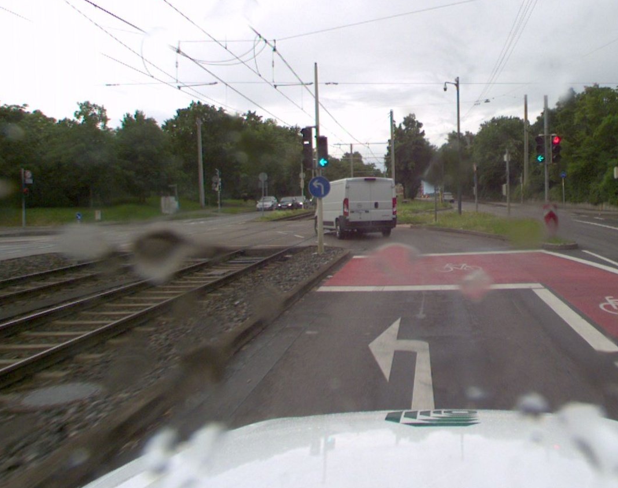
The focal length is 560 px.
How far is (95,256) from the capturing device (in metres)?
18.1

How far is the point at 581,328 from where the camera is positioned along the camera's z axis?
19.5 feet

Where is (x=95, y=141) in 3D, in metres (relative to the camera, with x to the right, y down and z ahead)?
(-18.39, -9.25, 54.92)

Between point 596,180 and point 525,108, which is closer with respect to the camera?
point 596,180

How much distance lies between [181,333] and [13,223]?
48.1 m

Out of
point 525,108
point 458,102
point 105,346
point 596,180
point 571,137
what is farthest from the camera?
point 525,108

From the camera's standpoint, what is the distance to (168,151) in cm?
6221

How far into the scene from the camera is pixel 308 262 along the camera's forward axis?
1289 cm

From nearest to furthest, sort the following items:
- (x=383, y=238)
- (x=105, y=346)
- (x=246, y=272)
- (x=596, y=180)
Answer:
1. (x=105, y=346)
2. (x=246, y=272)
3. (x=383, y=238)
4. (x=596, y=180)

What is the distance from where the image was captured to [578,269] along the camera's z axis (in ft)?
34.5

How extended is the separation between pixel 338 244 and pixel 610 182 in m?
27.9

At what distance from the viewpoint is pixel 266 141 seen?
73.5 metres

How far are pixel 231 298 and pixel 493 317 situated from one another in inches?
169

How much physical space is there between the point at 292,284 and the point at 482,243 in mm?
8881

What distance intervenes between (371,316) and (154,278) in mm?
6687

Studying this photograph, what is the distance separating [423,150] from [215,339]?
220 ft

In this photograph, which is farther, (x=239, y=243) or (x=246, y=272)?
(x=239, y=243)

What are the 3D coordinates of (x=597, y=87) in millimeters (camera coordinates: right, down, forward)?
(22908, -12185, 40203)

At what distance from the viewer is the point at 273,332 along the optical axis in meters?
6.78

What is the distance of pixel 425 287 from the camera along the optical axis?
9207 mm

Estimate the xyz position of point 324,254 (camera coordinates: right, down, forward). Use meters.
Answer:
(0.54, 0.25, 15.11)

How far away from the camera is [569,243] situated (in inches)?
561

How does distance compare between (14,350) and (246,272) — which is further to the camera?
(246,272)
